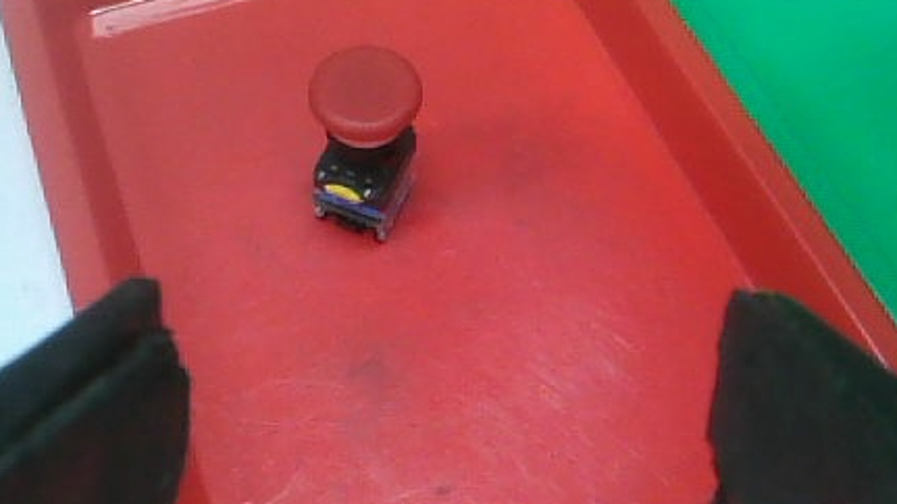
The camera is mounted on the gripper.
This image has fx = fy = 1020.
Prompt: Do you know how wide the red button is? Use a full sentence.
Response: In reality, the red button is 37mm wide.

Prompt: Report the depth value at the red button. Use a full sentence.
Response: In this image, the depth of the red button is roughly 342mm.

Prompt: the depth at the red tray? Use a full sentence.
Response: Measured from the camera, the red tray is 347mm away.

